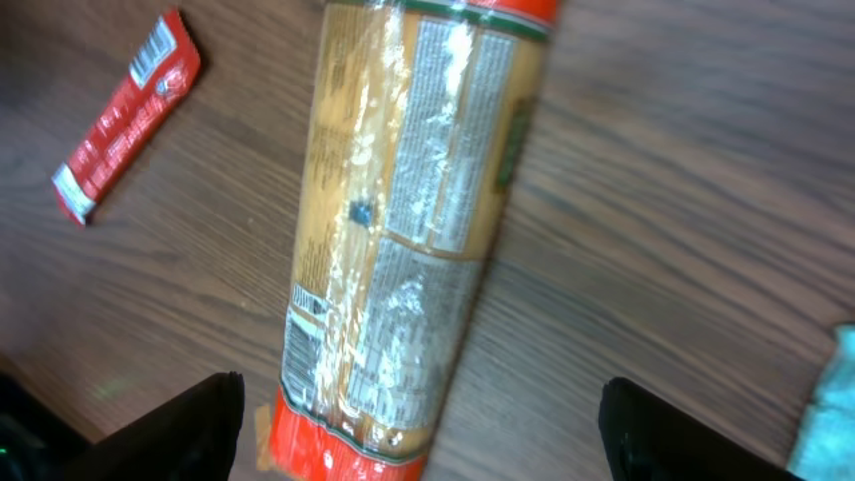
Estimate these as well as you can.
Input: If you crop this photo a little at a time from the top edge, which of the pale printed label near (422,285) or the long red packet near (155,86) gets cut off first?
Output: the long red packet
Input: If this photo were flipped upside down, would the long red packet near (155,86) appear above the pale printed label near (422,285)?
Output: no
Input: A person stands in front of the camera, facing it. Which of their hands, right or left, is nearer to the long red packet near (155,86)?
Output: right
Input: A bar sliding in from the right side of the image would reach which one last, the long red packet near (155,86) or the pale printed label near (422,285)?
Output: the long red packet
